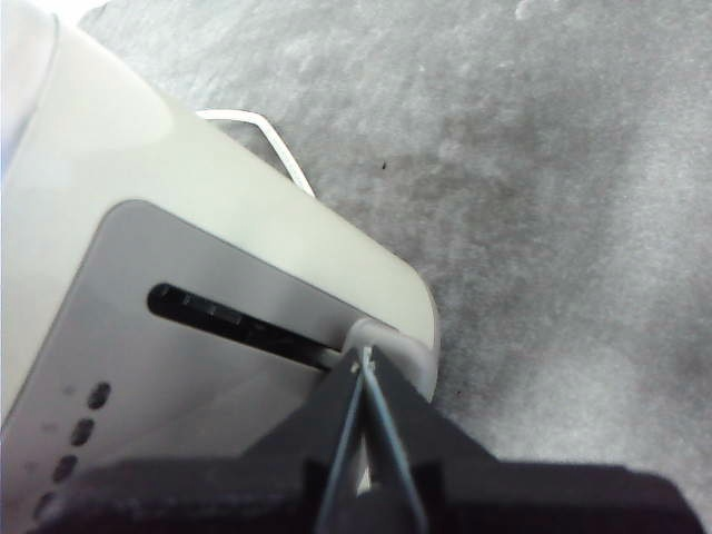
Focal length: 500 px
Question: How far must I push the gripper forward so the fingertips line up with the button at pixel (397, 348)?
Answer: 1.2 in

